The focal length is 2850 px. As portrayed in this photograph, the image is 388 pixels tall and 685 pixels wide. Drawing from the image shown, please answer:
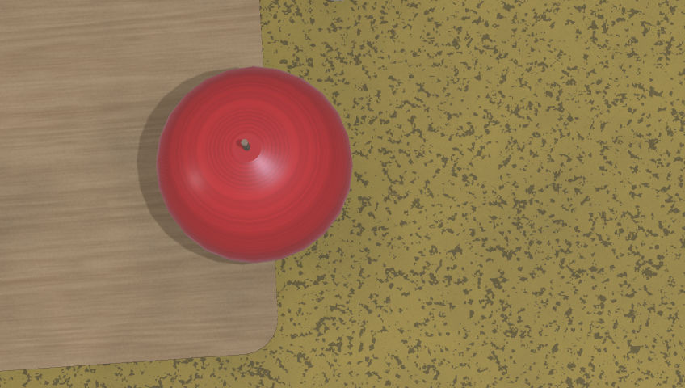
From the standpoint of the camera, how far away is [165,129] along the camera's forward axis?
3.537 ft

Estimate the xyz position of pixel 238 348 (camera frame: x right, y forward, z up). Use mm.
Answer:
(-41, 1112, -60)

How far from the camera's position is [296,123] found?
3.480 ft

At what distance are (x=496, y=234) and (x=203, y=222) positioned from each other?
12.3 cm

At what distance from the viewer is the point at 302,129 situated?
1.06m

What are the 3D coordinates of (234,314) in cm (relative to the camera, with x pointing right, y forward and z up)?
(-4.2, 111.4, -4.7)

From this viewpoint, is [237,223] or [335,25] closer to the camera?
[237,223]

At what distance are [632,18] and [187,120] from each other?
188 millimetres

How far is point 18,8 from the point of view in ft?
3.74

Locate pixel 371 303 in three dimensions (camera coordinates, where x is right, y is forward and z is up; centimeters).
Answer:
(1.2, 111.4, -4.3)

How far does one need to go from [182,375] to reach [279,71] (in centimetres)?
12.7

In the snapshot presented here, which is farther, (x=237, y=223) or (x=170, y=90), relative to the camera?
(x=170, y=90)

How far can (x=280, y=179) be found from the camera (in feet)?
3.46

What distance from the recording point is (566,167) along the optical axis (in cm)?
111.9

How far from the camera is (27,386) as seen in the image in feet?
3.66

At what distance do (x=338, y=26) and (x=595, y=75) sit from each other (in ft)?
0.34

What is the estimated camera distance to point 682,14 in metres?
1.13

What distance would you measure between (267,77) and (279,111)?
0.02 metres

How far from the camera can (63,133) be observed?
3.709 feet

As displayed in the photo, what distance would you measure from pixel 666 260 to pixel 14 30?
27.5 cm
